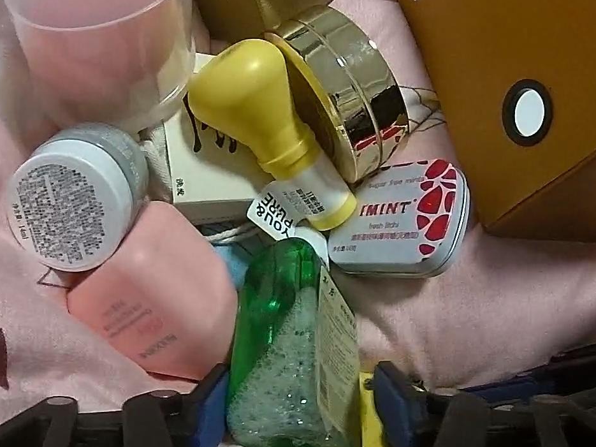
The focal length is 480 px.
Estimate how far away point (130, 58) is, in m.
0.13
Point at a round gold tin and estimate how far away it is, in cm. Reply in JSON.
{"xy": [345, 90], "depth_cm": 16.0}
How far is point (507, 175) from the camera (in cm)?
17.9
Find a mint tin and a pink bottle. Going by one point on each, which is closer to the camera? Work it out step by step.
Mint tin: pixel (405, 220), depth: about 17.3 cm
Pink bottle: pixel (157, 303), depth: about 13.8 cm
Depths: 13.8 < 17.3
Closer to the camera: pink bottle
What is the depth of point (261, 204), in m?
0.18
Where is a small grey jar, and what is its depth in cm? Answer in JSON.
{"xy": [77, 198], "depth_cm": 12.2}
